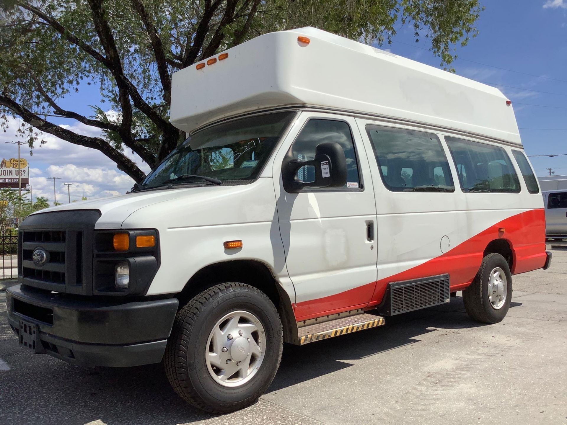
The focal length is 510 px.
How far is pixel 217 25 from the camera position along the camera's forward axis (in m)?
12.9

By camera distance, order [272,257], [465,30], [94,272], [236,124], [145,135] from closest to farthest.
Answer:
[94,272], [272,257], [236,124], [465,30], [145,135]

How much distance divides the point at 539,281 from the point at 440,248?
252 inches

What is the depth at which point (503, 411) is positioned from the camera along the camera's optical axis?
12.2ft

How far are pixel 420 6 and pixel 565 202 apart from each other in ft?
42.6

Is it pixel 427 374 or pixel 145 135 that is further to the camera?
pixel 145 135

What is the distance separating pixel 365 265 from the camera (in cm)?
463

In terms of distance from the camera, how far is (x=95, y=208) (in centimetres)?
348

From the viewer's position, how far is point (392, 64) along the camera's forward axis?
524 centimetres

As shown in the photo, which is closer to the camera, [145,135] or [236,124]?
[236,124]

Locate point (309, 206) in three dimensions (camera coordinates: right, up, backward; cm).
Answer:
(21, 5, -416)

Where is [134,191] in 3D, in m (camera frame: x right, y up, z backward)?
(-1.38, 0.19, -4.65)

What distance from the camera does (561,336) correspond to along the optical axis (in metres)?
5.82

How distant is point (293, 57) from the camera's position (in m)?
4.28

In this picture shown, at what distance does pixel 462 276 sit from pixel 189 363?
12.1 ft

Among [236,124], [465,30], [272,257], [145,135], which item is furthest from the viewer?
[145,135]

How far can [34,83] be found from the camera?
1327 cm

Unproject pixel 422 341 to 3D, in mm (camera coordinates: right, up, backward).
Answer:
(1566, -1462, -5703)

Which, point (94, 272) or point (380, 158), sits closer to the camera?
point (94, 272)

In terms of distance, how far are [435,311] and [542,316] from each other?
1405 millimetres

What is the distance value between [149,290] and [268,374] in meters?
1.20

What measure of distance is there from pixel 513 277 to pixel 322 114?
862 centimetres

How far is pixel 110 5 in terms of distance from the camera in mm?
11484
